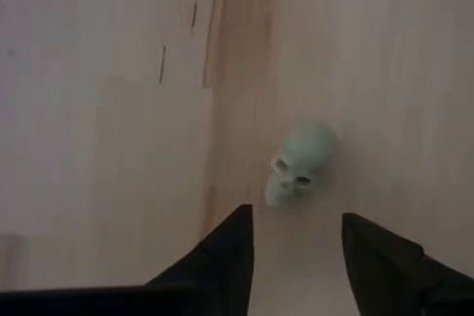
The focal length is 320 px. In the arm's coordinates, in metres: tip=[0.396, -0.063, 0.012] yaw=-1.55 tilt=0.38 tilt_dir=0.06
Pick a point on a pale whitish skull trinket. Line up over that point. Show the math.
Pale whitish skull trinket: at (299, 174)
Where the gripper would land: (308, 225)
Error right in the picture ≈ -0.004 m
Error up in the picture ≈ 0.019 m
Picture right, in the arm's axes = (cos(yaw), sin(yaw)) = (cos(-1.55), sin(-1.55)) = (0.021, -1.000)
Picture up, in the arm's axes = (-sin(yaw), cos(yaw)) = (1.000, 0.021)
Move = error right × picture right + error up × picture up = -0.004 × (0.021, -1.000) + 0.019 × (1.000, 0.021) = (0.019, 0.004) m
New position = tip + move = (0.396, -0.063) + (0.019, 0.004) = (0.415, -0.059) m
Length of the move = √(0.019² + 0.004²) = 0.019 m
Already lined up (within 0.02 m)? 0.019 < 0.02, so yes
